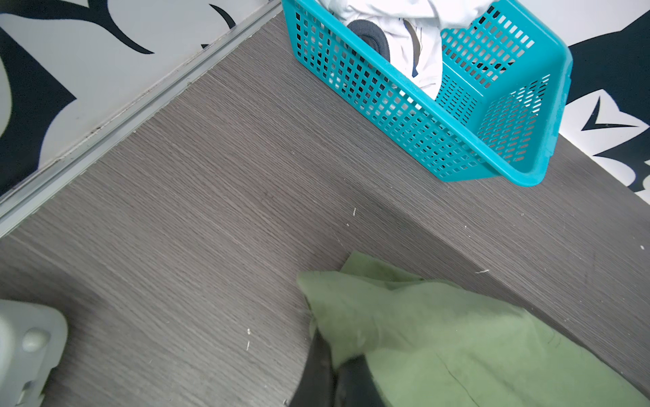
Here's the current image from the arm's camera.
- What's the distance to pixel (137, 103) from the camera position (mm)? Answer in JSON.
- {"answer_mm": 299}
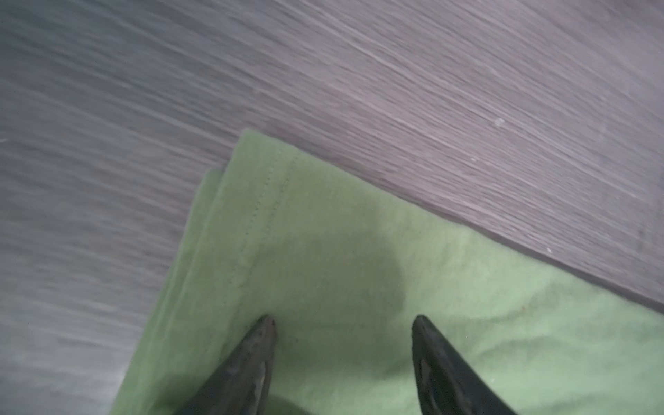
- What's the distance to pixel (569, 388) from the camera position (mm)? Answer in JSON.
- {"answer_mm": 120}
